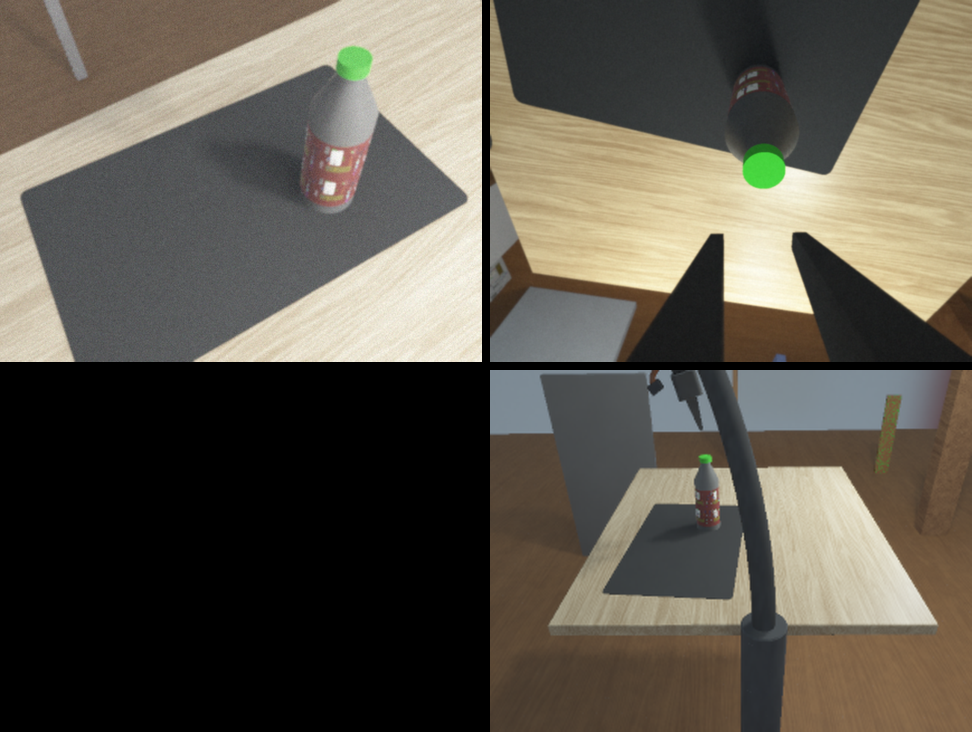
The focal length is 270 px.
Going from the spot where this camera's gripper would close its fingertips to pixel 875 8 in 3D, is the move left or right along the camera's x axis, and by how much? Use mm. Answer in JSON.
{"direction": "right", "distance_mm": 147}

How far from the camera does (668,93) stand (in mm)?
368

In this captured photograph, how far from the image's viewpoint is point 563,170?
452mm

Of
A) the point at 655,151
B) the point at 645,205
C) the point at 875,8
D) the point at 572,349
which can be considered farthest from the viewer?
the point at 572,349

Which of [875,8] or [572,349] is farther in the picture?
[572,349]

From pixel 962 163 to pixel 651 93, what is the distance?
457mm

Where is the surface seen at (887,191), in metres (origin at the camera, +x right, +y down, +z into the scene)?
(0.250, 0.017, 0.434)

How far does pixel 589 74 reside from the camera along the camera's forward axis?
0.361 m

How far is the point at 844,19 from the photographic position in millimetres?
310

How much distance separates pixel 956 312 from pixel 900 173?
2080 millimetres

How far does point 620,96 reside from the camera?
375 millimetres

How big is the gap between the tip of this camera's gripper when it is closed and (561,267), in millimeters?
624

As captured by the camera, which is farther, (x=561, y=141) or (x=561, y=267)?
(x=561, y=267)

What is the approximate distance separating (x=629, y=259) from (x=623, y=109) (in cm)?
32.4

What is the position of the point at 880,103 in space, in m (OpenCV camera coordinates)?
(0.197, -0.102, 0.359)

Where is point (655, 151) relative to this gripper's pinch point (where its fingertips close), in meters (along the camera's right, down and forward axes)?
(-0.128, -0.073, 0.295)

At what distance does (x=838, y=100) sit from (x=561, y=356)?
2.439 meters

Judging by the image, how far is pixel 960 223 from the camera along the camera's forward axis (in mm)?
458

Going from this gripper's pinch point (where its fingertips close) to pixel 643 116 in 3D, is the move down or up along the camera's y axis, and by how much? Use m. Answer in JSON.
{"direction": "up", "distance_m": 0.119}

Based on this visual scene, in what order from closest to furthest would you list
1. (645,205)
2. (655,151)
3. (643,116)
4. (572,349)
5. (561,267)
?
(643,116) < (655,151) < (645,205) < (561,267) < (572,349)

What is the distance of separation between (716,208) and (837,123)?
23.5 centimetres

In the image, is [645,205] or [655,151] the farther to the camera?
[645,205]

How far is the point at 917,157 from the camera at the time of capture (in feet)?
1.308

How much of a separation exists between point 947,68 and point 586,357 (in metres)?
2.472

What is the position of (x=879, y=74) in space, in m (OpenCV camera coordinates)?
(0.185, -0.132, 0.339)

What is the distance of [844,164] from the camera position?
41.2 centimetres

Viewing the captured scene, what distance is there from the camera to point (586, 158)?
43.6 centimetres
